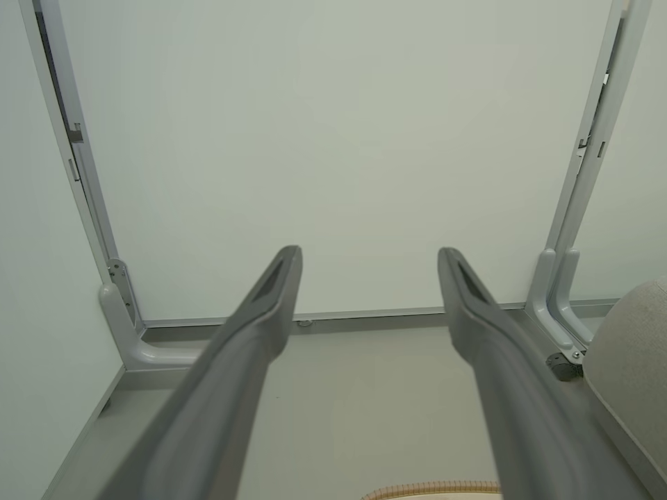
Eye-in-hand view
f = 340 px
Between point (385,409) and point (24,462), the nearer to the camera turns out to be point (24,462).
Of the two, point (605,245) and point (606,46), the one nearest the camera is point (606,46).
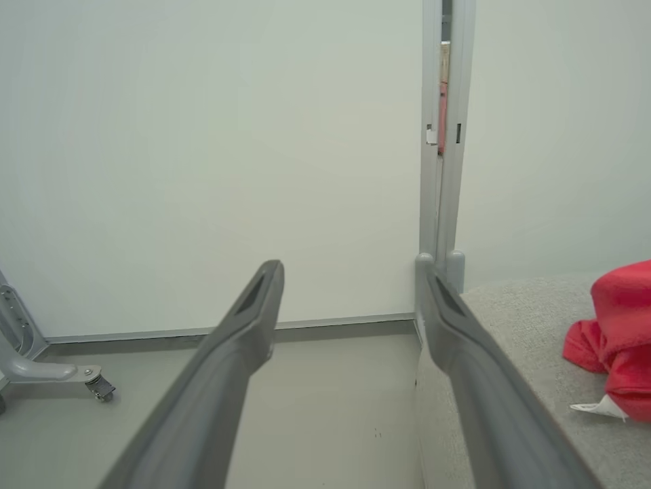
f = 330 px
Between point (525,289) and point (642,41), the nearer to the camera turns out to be point (525,289).
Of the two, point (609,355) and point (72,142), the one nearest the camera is point (609,355).
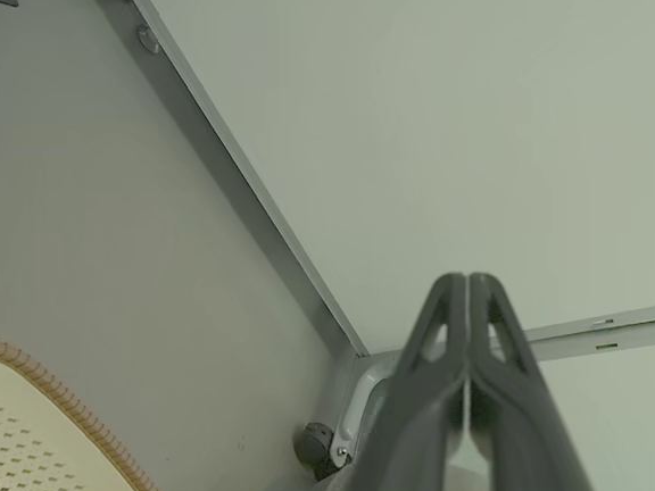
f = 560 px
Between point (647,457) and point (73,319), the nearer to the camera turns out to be point (73,319).
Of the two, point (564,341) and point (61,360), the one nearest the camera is point (61,360).
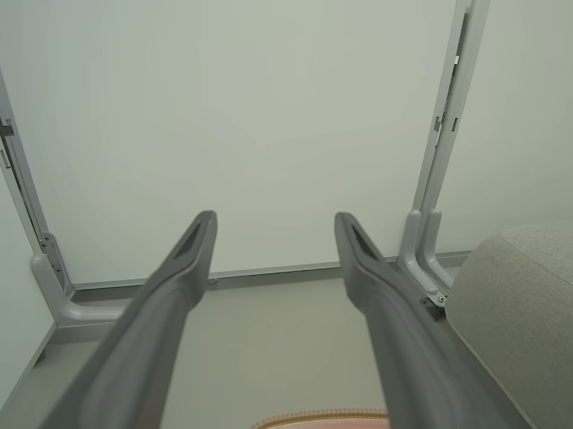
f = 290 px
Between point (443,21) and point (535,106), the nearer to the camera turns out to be point (443,21).
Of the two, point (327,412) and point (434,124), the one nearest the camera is point (327,412).
